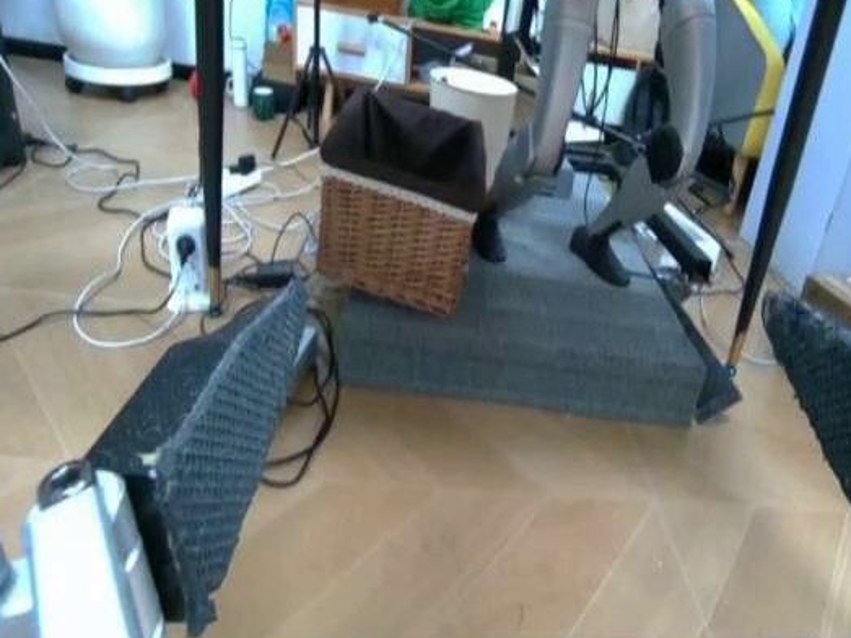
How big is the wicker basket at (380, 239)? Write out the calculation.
Physical size ≈ 28.2 cm
Edge pixels: (323, 221), (464, 266)
Apparent size = sqrt((464 - 323)^2 + (266 - 221)^2) = 148 px
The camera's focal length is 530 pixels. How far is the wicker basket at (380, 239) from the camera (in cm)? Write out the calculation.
Distance = focal length * physical size / apparent size = 530 * 28.2 / 148 = 101.0 cm
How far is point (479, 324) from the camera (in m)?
1.098
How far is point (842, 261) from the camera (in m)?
1.577
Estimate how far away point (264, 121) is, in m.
2.275
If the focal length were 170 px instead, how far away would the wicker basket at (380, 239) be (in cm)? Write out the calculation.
Distance = focal length * physical size / apparent size = 170 * 28.2 / 148 = 32.4 cm
